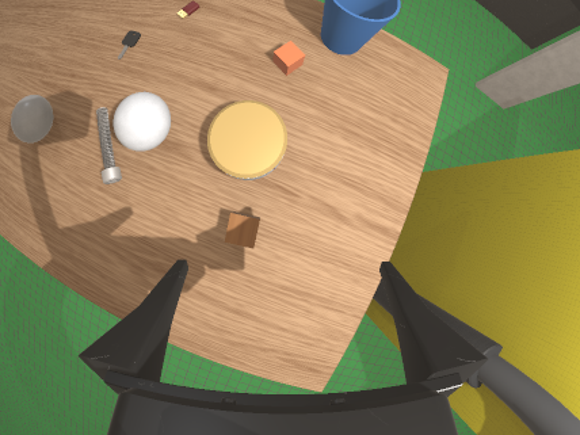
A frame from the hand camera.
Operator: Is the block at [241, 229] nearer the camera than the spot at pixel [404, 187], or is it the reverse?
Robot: It's the block at [241, 229].
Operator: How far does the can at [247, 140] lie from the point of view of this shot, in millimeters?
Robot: The camera is 275 mm from the can at [247, 140].
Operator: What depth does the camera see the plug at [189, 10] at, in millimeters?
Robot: It's about 280 mm away.
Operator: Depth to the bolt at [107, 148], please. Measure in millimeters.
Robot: Approximately 276 mm.
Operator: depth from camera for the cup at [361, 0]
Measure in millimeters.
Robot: Estimated at 258 mm.
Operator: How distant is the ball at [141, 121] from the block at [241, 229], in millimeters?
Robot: Best guess: 152 mm.
